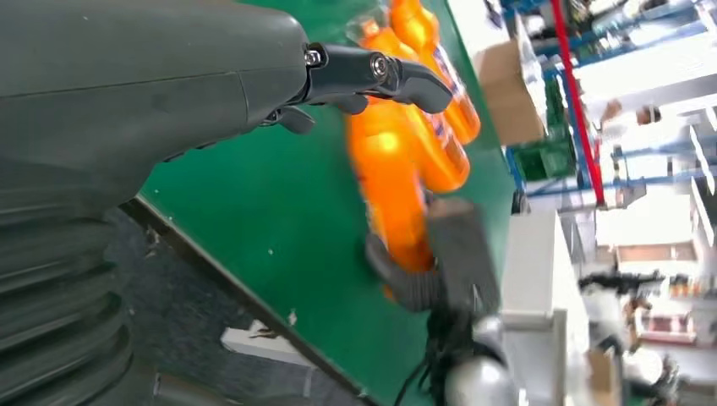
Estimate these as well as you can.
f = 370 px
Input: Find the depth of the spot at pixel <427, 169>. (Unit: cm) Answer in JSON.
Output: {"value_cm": 53.0}
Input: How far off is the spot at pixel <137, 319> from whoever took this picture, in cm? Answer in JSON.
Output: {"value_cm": 91.4}
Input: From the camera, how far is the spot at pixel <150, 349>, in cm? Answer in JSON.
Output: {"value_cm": 92.5}
